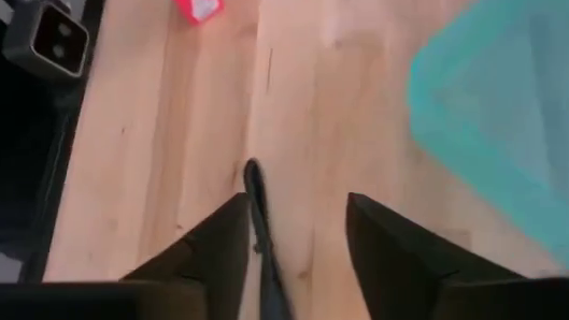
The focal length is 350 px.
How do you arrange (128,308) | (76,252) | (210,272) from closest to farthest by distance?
(128,308) < (210,272) < (76,252)

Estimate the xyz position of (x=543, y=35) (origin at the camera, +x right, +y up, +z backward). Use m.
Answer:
(0.162, 0.078, -0.223)

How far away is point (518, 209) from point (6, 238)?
13.61 inches

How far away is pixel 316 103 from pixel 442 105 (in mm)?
79

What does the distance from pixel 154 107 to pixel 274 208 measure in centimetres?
12.3

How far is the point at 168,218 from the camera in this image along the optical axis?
0.782 ft

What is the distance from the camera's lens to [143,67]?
27.5cm

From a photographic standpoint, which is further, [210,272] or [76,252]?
[76,252]

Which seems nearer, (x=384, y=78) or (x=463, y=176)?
(x=463, y=176)

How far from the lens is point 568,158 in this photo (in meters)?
0.203

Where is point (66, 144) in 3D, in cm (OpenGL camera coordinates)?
(-17.2, 1.2, -26.8)

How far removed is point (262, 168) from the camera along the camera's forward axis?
235 millimetres

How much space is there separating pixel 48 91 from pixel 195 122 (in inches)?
5.42

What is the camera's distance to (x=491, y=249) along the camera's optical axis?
199 mm

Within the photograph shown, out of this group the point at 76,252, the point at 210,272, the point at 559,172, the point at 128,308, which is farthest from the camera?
the point at 76,252

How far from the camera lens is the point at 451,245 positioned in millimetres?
71

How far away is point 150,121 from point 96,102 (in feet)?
0.180

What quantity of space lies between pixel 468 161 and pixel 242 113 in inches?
5.80

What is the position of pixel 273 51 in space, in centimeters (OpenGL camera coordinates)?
(-0.8, 8.0, -25.6)

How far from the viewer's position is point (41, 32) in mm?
238

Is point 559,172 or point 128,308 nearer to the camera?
point 128,308

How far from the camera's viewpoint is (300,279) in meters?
0.213

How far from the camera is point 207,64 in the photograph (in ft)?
0.866
